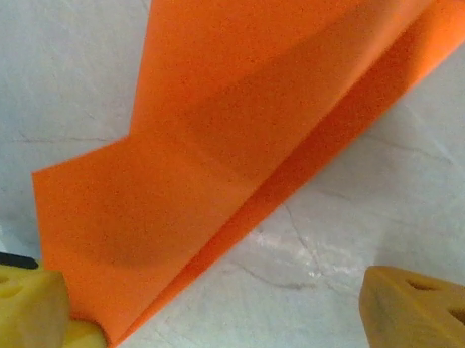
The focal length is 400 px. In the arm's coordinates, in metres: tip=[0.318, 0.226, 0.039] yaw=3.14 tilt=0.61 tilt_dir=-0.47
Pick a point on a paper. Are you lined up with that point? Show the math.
Paper: pixel (275, 57)
Spot straight below the gripper: (263, 245)
Offset right in the image ≈ 0.006 m
Offset up in the image ≈ 0.053 m
Image right, in the arm's axes = (cos(yaw), sin(yaw)) = (cos(3.14), sin(3.14)) = (-1.000, 0.002)
Image up, in the arm's axes = (-sin(yaw), cos(yaw)) = (-0.002, -1.000)
Move = offset right × image right + offset up × image up = 0.006 × (-1.000, 0.002) + 0.053 × (-0.002, -1.000) = (-0.006, -0.053) m
Goal = tip + move = (0.318, 0.226) + (-0.006, -0.053) = (0.312, 0.173) m
Length of the move = √((-0.006)² + (-0.053)²) = 0.053 m
Lined up (within 0.02 m)? 0.053 ≥ 0.02, so no
